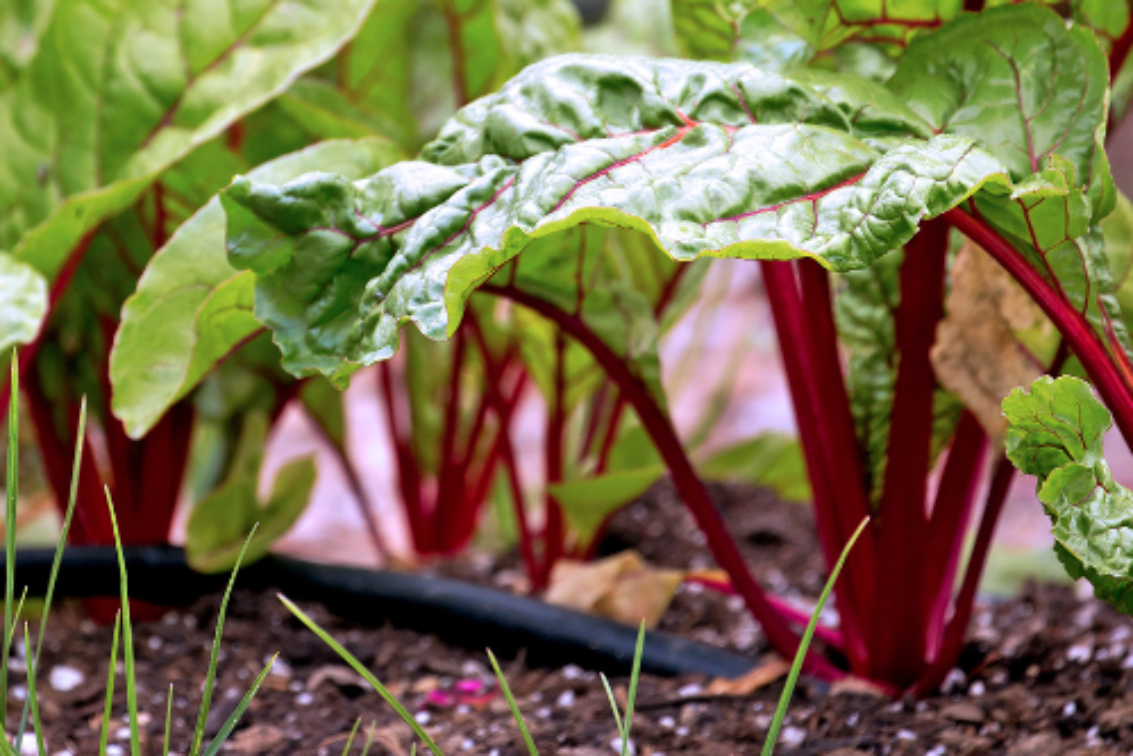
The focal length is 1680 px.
[request] So how far away from us is the green chard leaf seen at 577,178 in this picture? A rough figure will do. Tell me briefly.
[reply] Roughly 0.45 meters from the viewpoint.
